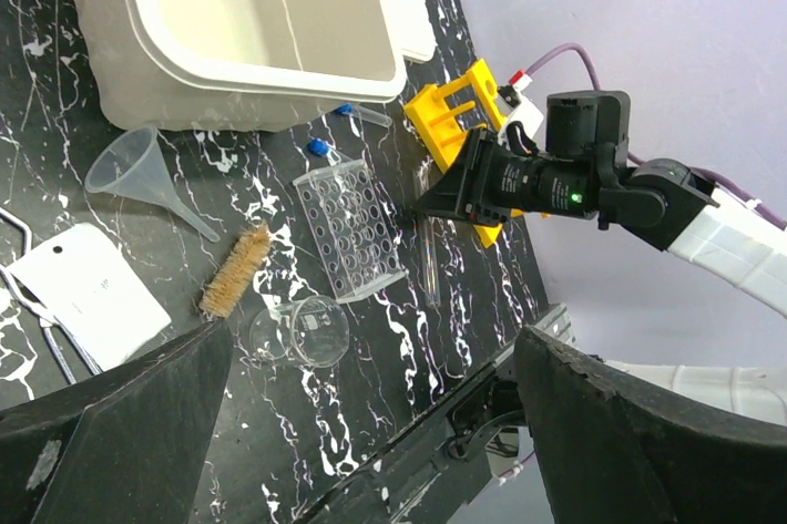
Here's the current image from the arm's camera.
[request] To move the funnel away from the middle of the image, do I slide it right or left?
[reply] left
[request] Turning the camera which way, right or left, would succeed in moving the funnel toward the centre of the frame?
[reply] left
